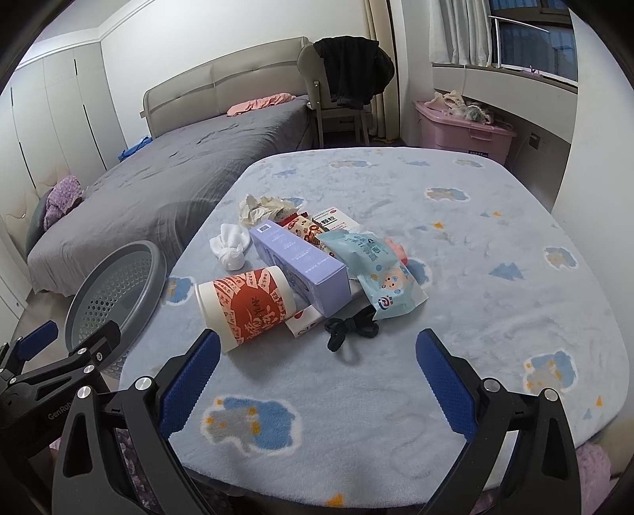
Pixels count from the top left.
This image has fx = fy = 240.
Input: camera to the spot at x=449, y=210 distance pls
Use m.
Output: 0.347 m
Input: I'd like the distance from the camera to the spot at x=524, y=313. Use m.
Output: 0.200 m
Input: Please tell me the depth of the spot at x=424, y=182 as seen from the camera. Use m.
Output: 0.418 m
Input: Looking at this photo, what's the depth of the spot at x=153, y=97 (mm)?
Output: 1676 mm
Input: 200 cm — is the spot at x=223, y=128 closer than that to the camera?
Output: yes
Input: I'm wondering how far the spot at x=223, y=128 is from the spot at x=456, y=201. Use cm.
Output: 124.4 cm
